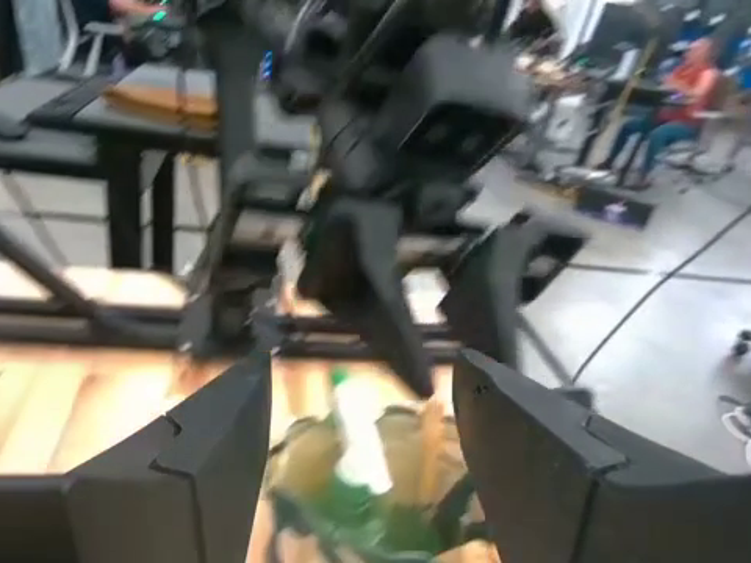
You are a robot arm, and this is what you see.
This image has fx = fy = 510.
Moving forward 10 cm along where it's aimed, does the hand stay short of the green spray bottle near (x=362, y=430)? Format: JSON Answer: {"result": true}
